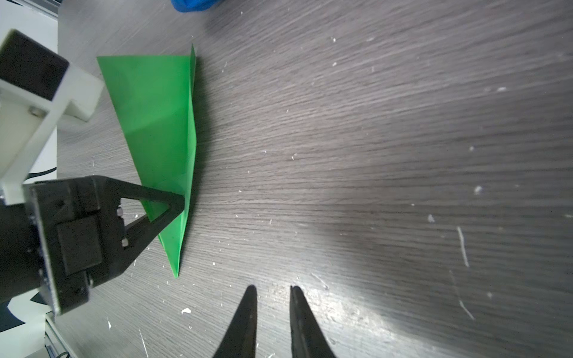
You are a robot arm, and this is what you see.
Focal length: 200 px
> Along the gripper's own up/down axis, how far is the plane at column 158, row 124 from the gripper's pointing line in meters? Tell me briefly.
0.048 m up.
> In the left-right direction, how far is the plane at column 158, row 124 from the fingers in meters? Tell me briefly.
Best guess: 0.104 m to the left.
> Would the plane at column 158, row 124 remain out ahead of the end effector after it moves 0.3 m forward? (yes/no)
no
